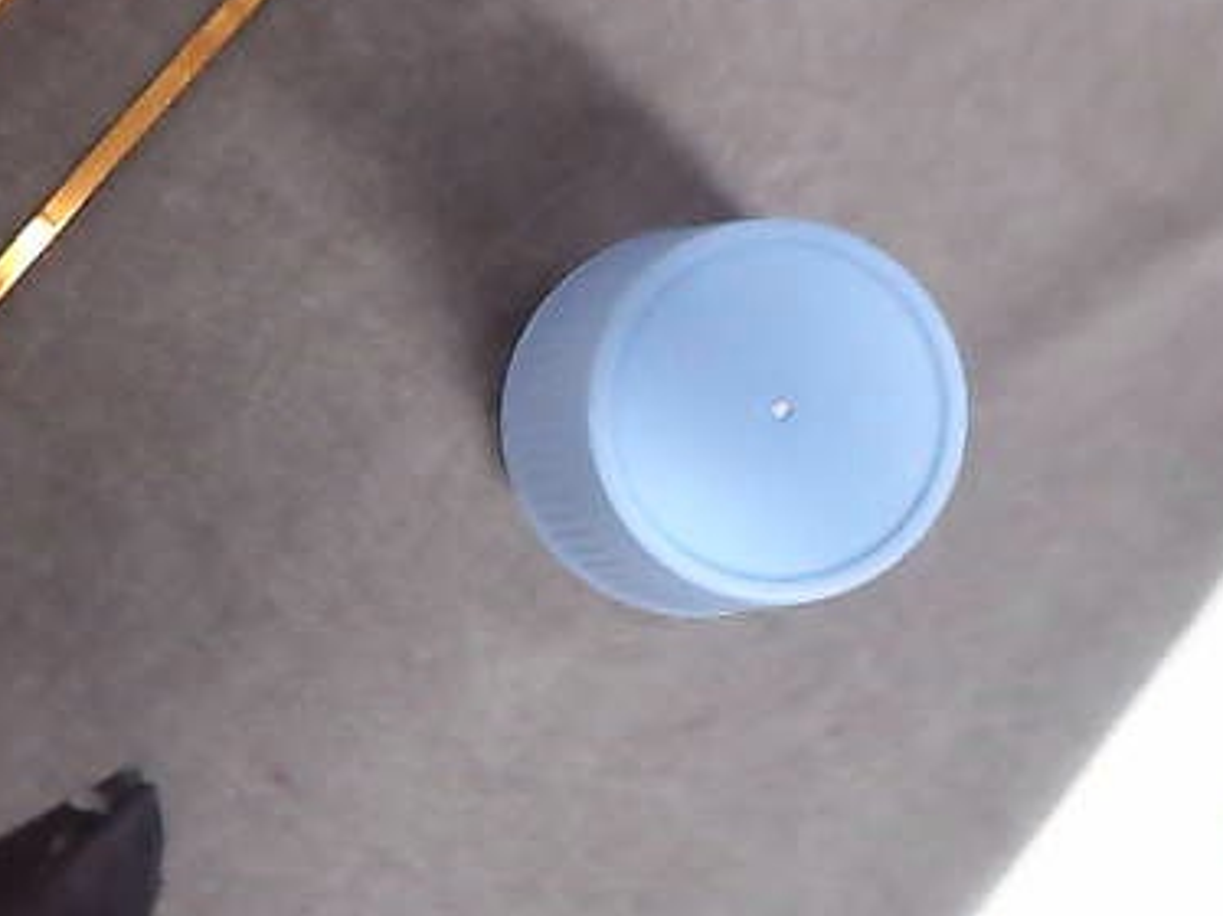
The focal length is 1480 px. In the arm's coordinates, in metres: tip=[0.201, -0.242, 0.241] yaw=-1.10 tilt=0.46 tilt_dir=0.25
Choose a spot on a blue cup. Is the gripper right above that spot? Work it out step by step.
Blue cup: at (734, 397)
Spot straight below the gripper: (622, 660)
Offset right in the image ≈ 0.011 m
Offset up in the image ≈ 0.045 m
Image right, in the arm's axes = (cos(yaw), sin(yaw)) = (cos(-1.10), sin(-1.10)) = (0.454, -0.891)
Image up, in the arm's axes = (-sin(yaw), cos(yaw)) = (0.891, 0.454)
Move = offset right * image right + offset up * image up = 0.011 * (0.454, -0.891) + 0.045 * (0.891, 0.454) = (0.045, 0.011) m
New position = tip + move = (0.201, -0.242) + (0.045, 0.011) = (0.246, -0.231) m
Distance to move = sqrt(0.045^2 + 0.011^2) = 0.046 m
Lined up (within 0.02 m)? 0.046 >= 0.02, so no
